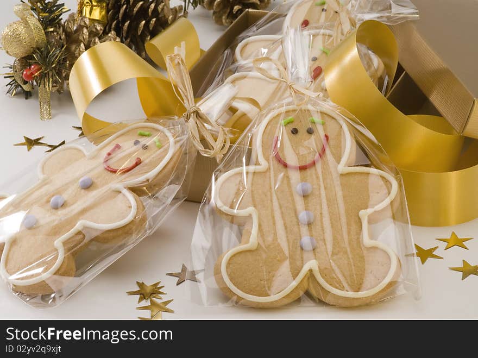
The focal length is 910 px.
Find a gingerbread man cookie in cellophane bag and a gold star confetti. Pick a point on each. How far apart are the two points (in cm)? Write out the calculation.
Gingerbread man cookie in cellophane bag: pixel (304, 214), depth ≈ 52.8 cm
Gold star confetti: pixel (147, 291), depth ≈ 52.6 cm
Gap in the image plane ≈ 10.1 cm
Depth gap = 52.8 - 52.6 = 0.2 cm
Total distance = √(gap in the image plane² + depth gap²) = √(10.1² + 0.2²) = 10.1 cm
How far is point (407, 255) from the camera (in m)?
0.527
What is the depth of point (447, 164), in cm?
58.0
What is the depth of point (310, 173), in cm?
54.7
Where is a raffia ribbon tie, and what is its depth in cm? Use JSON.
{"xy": [195, 113], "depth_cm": 56.6}
